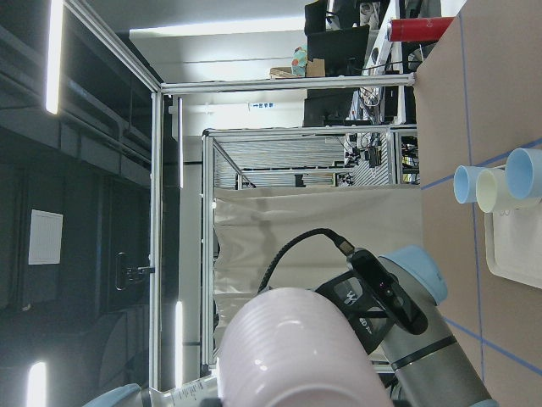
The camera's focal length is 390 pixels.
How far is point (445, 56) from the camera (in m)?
1.08
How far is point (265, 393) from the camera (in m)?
0.20
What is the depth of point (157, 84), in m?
1.35
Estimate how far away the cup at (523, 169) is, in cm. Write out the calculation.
Real span ~ 7.2 cm
Edge pixels: (523, 148), (523, 197)
Apparent span = 197 - 148 = 49 px
Depth = focal length * real span / apparent span = 390 * 7.2 / 49 = 57.3 cm
